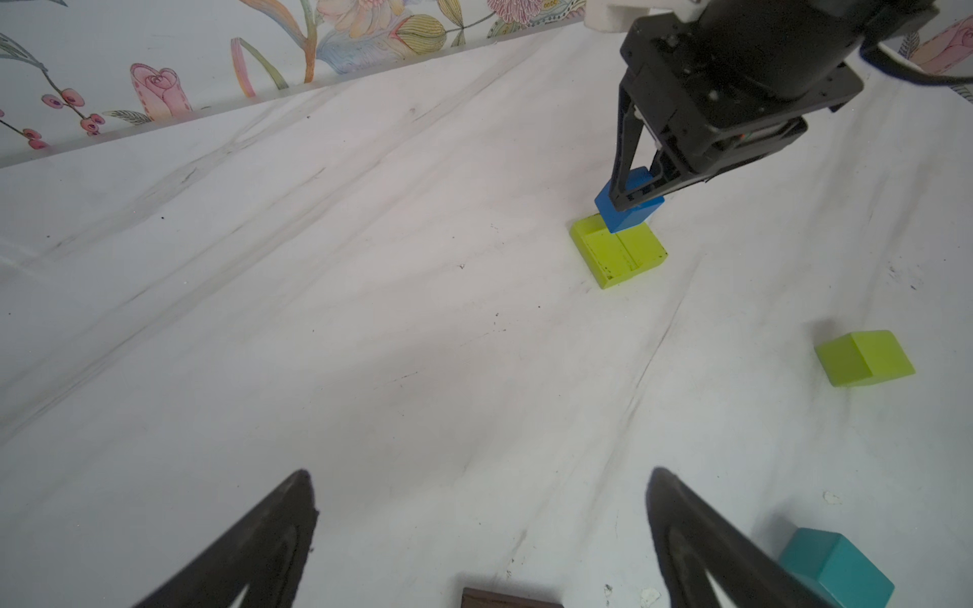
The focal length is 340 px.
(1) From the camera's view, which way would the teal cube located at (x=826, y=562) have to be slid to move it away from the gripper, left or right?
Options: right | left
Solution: right
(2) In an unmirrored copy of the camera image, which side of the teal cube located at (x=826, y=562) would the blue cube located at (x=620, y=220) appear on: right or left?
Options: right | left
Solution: left
